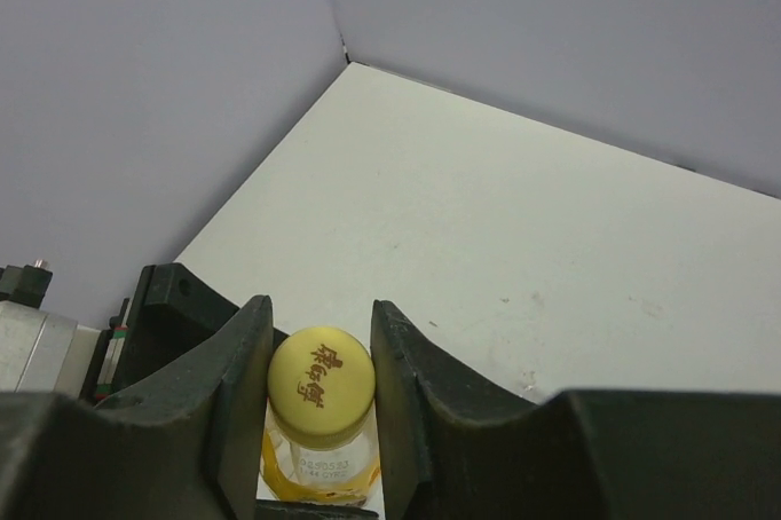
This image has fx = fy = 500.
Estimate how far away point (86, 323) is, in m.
0.71
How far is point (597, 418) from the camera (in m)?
0.03
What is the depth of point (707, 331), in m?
0.54
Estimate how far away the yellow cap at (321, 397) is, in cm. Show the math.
Actual span: about 3.0 cm
Edges: (321, 327), (321, 448)
Span in the image = 448 - 327 = 121 px
Distance = focal length * actual span / span in the image = 500 * 3.0 / 121 = 12.4 cm
